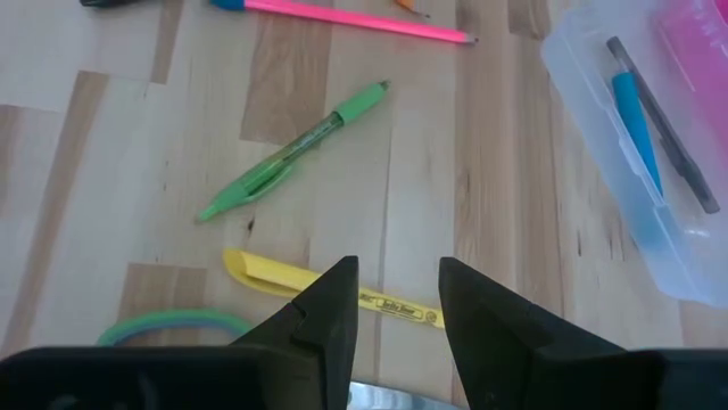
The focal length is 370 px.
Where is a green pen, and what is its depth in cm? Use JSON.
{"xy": [269, 172], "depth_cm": 20.4}
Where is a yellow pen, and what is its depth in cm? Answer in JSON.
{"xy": [266, 275], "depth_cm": 19.0}
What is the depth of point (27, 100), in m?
0.19
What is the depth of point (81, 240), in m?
0.18
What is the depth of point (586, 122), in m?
0.26
